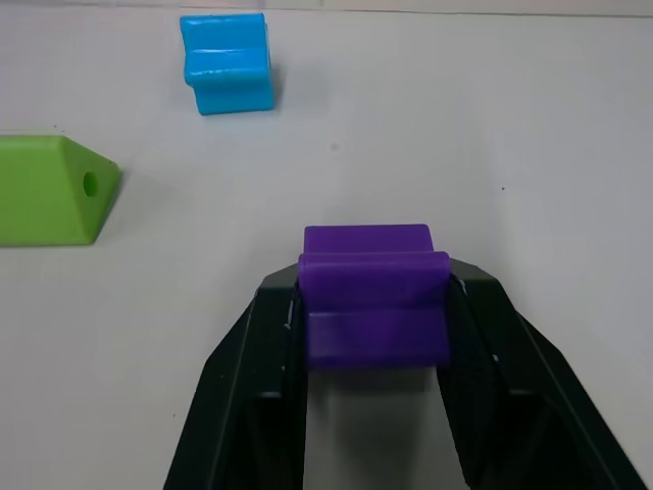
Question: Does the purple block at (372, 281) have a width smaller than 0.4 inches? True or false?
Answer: false

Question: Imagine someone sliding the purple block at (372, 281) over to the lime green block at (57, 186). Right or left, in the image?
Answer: left

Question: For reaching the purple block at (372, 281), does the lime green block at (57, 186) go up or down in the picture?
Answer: down

